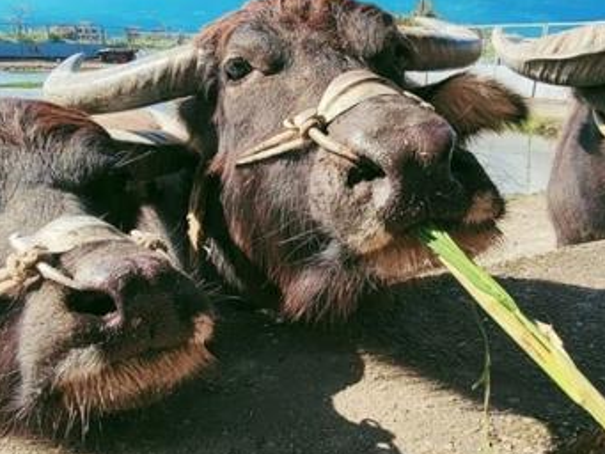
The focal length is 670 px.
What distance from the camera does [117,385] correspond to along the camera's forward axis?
1.66 m

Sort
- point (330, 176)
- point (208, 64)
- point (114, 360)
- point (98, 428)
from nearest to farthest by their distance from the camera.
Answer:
point (114, 360), point (98, 428), point (330, 176), point (208, 64)

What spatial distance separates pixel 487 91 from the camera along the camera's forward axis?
325 cm

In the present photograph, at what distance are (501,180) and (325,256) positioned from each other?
66.8 inches

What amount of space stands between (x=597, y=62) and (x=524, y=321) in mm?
3139

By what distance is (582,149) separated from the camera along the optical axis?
4918mm

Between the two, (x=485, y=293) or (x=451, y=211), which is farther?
(x=451, y=211)

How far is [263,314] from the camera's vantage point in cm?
304

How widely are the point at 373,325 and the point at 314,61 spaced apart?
3.69ft

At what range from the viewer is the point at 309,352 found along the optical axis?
8.72 feet

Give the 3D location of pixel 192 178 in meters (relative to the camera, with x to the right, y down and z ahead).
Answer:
(-0.53, -0.24, 3.23)

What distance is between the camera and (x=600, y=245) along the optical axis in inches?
157

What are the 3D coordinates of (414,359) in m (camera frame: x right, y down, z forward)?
(0.42, 0.50, 2.61)

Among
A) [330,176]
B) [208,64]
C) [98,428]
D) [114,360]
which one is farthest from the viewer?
[208,64]

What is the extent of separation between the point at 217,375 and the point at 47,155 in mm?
970

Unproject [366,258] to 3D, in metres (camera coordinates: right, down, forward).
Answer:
(0.22, 0.11, 2.38)

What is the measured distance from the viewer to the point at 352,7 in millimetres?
2998

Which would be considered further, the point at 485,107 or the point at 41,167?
the point at 485,107

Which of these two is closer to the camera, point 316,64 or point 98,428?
point 98,428

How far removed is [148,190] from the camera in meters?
3.11

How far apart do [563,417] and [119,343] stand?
1435 mm

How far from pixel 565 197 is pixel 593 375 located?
2.90 metres

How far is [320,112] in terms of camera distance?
2488mm
